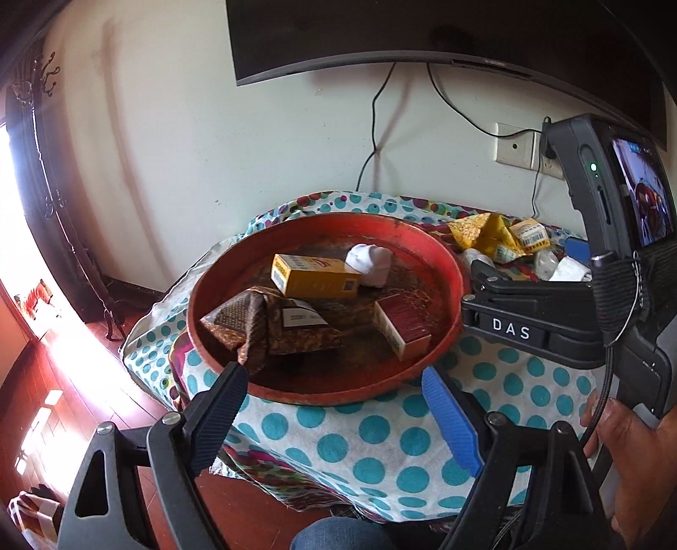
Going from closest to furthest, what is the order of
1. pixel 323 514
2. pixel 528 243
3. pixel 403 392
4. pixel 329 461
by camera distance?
1. pixel 329 461
2. pixel 403 392
3. pixel 528 243
4. pixel 323 514

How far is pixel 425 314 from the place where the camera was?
0.903ft

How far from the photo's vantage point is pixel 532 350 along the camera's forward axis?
0.295 ft

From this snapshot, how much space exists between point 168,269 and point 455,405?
1.306m

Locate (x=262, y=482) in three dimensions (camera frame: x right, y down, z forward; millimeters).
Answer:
(-111, 296, 315)

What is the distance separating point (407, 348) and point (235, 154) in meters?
0.651

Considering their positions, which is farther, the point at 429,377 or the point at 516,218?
the point at 516,218

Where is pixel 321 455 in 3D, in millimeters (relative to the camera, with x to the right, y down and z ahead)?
(-10, 127, 174)

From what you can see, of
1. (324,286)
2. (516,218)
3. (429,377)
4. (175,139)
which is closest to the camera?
(429,377)

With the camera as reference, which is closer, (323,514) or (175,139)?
(323,514)

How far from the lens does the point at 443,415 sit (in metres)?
0.088

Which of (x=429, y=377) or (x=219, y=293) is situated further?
(x=219, y=293)

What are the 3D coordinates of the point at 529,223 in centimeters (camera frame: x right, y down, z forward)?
(32.3, -11.4, 32.8)

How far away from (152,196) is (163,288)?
0.599 meters

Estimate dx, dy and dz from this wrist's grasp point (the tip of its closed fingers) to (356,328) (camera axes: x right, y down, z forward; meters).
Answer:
(0.023, 0.004, 0.141)

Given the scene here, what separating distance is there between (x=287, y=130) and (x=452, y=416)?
2.046ft

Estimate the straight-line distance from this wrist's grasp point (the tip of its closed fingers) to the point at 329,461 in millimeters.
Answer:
105

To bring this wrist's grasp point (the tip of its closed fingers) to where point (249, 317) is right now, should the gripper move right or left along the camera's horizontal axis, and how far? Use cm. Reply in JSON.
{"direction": "left", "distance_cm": 6.8}

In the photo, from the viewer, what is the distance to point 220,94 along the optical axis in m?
0.480

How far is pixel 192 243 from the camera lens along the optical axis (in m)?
0.879

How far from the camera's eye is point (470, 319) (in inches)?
4.88

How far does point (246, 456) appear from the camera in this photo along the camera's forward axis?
10.30 inches

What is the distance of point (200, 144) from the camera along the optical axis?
1.952 ft

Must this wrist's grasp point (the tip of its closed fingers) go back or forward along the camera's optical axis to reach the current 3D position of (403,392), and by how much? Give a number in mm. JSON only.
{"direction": "forward", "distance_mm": 78}

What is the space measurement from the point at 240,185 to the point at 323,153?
0.265m

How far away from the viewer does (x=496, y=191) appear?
44.7 cm

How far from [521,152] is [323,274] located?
1.568 feet
